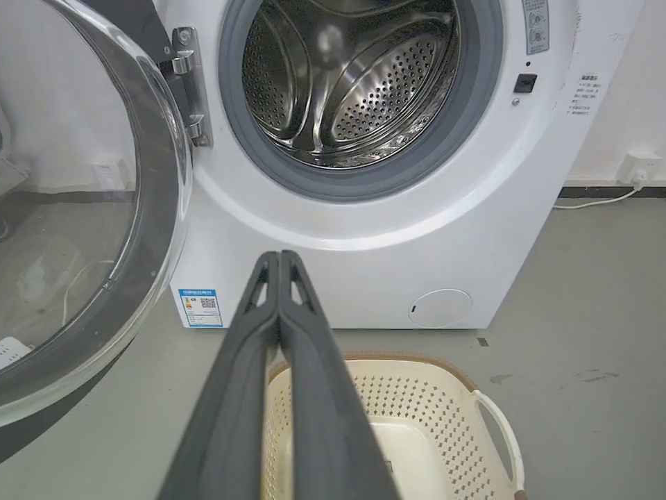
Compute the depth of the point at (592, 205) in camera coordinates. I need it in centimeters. 115.4
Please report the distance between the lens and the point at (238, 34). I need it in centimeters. 36.6
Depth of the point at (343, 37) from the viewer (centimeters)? 70.1
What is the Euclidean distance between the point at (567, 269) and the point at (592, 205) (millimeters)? 389
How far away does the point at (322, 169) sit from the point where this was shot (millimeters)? 511
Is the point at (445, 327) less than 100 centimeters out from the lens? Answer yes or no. Yes
